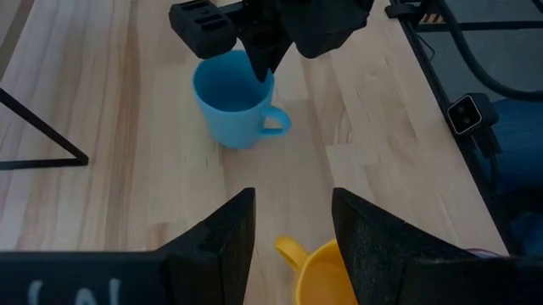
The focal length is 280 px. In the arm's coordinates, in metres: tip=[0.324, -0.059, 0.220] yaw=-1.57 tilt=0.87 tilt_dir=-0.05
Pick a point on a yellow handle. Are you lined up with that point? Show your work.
Yellow handle: pixel (293, 252)
Spot straight below the gripper: (272, 273)
Error right in the picture ≈ 0.014 m
Error up in the picture ≈ 0.007 m
Picture right, in the arm's axes = (cos(yaw), sin(yaw)) = (cos(-1.57), sin(-1.57)) = (0.001, -1.000)
Picture up, in the arm's axes = (-sin(yaw), cos(yaw)) = (1.000, 0.001)
Move = error right * picture right + error up * picture up = 0.014 * (0.001, -1.000) + 0.007 * (1.000, 0.001) = (0.007, -0.014) m
Goal = tip + move = (0.324, -0.059) + (0.007, -0.014) = (0.331, -0.073) m
Distance to move = sqrt(0.007^2 + (-0.014)^2) = 0.016 m
Lined up (within 0.02 m)? 0.016 < 0.02, so yes
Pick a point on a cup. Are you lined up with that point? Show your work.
Cup: pixel (323, 288)
Spot straight below the gripper: (272, 273)
Error right in the picture ≈ 0.055 m
Error up in the picture ≈ -0.016 m
Picture right, in the arm's axes = (cos(yaw), sin(yaw)) = (cos(-1.57), sin(-1.57)) = (0.001, -1.000)
Picture up, in the arm's axes = (-sin(yaw), cos(yaw)) = (1.000, 0.001)
Move = error right * picture right + error up * picture up = 0.055 * (0.001, -1.000) + (-0.016) * (1.000, 0.001) = (-0.016, -0.055) m
Goal = tip + move = (0.324, -0.059) + (-0.016, -0.055) = (0.308, -0.114) m
Distance to move = sqrt((-0.016)^2 + (-0.055)^2) = 0.057 m
Lined up (within 0.02 m)? 0.057 >= 0.02, so no
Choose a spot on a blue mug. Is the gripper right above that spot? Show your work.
Blue mug: pixel (234, 97)
Spot straight below the gripper: (272, 273)
Error right in the picture ≈ -0.051 m
Error up in the picture ≈ 0.200 m
Picture right, in the arm's axes = (cos(yaw), sin(yaw)) = (cos(-1.57), sin(-1.57)) = (0.001, -1.000)
Picture up, in the arm's axes = (-sin(yaw), cos(yaw)) = (1.000, 0.001)
Move = error right * picture right + error up * picture up = -0.051 * (0.001, -1.000) + 0.200 * (1.000, 0.001) = (0.200, 0.051) m
Goal = tip + move = (0.324, -0.059) + (0.200, 0.051) = (0.524, -0.008) m
Distance to move = sqrt(0.200^2 + 0.051^2) = 0.206 m
Lined up (within 0.02 m)? 0.206 >= 0.02, so no
